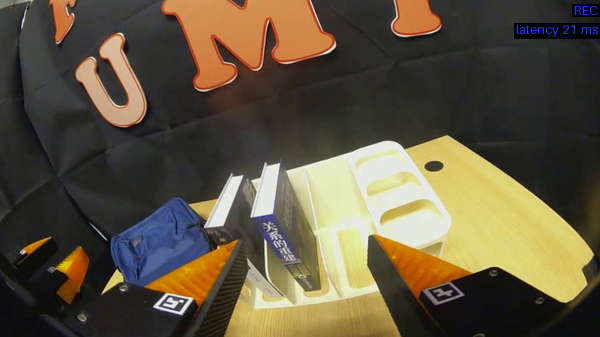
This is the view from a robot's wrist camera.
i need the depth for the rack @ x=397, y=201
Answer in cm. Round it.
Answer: 35 cm
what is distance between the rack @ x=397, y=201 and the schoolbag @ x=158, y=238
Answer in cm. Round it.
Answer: 60 cm
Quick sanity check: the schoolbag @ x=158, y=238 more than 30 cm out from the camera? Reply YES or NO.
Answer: YES
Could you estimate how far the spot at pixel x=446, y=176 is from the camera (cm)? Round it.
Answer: 55 cm
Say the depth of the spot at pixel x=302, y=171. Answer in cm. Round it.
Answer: 48 cm
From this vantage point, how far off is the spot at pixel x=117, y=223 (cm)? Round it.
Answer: 73 cm
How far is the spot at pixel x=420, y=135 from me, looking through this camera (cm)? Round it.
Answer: 70 cm
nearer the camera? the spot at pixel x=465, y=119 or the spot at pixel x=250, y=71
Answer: the spot at pixel x=250, y=71
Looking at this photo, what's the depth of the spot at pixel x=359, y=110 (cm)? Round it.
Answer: 63 cm
